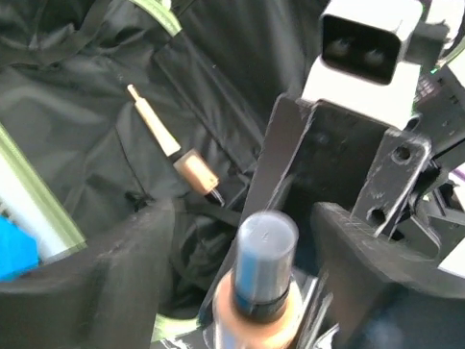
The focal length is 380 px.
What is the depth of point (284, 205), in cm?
19.0
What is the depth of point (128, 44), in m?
0.612
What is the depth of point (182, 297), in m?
0.433
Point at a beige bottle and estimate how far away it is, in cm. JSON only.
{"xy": [256, 299], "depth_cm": 13.3}
